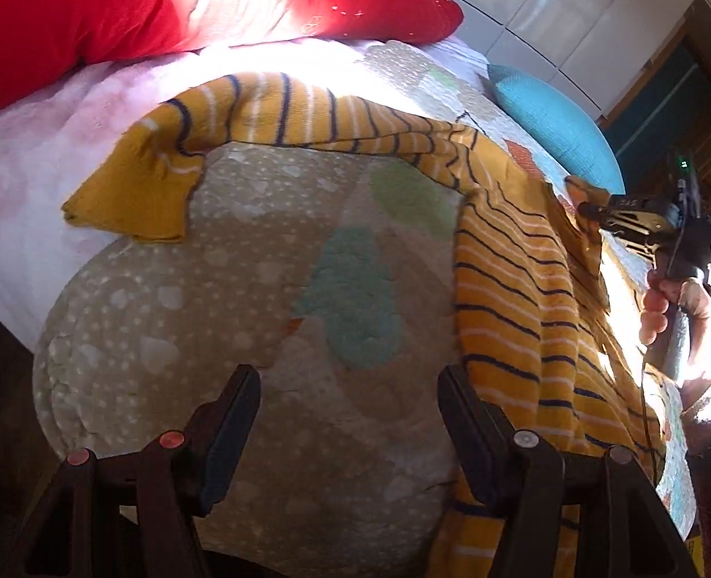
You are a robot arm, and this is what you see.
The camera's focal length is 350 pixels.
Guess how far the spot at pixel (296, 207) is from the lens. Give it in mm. 202 millimeters.
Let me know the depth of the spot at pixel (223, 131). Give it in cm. 19.4 centimeters.
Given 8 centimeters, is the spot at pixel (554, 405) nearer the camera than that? No.
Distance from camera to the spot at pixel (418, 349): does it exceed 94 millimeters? Yes.
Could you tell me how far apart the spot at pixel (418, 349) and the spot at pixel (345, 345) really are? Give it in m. 0.046 meters.
